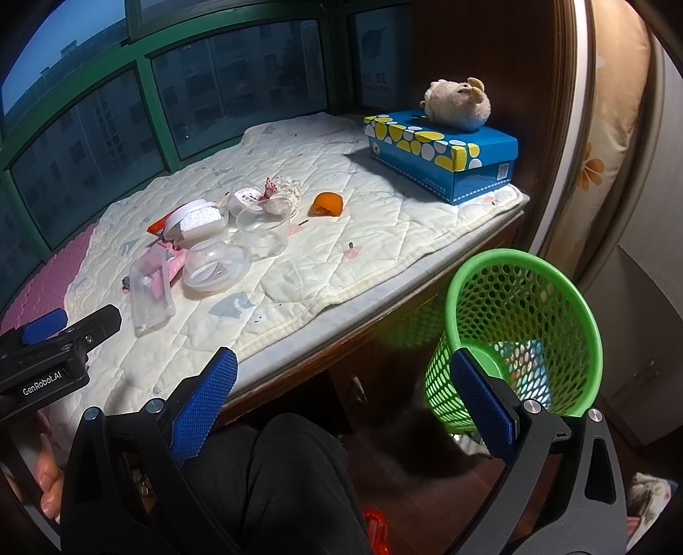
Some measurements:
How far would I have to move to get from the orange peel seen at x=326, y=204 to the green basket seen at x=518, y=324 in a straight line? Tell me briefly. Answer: 15.9 in or so.
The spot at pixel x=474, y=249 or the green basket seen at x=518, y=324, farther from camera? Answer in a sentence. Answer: The more distant is the green basket seen at x=518, y=324.
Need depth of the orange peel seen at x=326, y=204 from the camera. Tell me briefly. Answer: Somewhere near 13.5 in.
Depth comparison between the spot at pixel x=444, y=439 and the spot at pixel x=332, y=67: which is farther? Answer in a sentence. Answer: The spot at pixel x=332, y=67 is deeper.
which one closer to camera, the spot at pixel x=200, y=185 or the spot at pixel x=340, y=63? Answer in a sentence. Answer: The spot at pixel x=200, y=185 is closer.
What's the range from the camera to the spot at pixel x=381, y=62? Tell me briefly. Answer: Looks like 25.4 in.
